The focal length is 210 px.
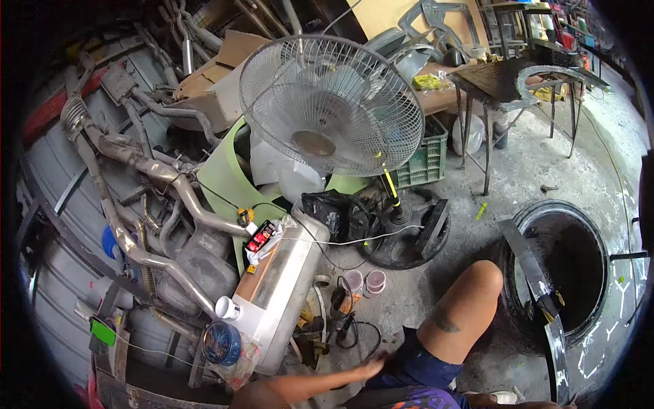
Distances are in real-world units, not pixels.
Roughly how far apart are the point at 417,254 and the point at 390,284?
18.3 centimetres

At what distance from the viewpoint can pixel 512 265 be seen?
478mm

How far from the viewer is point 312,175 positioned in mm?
1099

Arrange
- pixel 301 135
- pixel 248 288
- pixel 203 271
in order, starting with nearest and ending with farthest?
1. pixel 301 135
2. pixel 248 288
3. pixel 203 271

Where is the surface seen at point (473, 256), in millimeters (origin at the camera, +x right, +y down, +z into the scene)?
(610, 238, 765)

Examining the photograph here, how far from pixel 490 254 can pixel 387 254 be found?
48.7 cm

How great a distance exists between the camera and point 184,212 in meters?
1.389

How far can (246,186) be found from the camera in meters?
0.955

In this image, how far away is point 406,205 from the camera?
3.366 ft

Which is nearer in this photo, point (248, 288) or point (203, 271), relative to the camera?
point (248, 288)

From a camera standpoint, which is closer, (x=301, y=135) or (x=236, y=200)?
(x=301, y=135)

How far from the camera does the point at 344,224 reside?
3.473ft

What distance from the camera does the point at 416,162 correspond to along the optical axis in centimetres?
105.5

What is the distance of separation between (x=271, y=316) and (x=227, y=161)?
0.744 metres

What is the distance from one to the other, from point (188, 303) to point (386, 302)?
1.215 metres

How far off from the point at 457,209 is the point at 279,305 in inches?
37.54

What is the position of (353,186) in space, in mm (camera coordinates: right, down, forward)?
(100, -104, 1261)

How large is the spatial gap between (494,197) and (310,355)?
117.4 centimetres

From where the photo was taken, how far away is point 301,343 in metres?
0.752

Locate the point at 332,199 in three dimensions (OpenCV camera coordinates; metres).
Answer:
(-0.023, -0.020, 1.043)

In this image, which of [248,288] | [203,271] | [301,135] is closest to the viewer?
[301,135]

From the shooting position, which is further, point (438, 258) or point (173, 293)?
point (173, 293)

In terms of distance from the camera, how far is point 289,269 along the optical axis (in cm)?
82.8
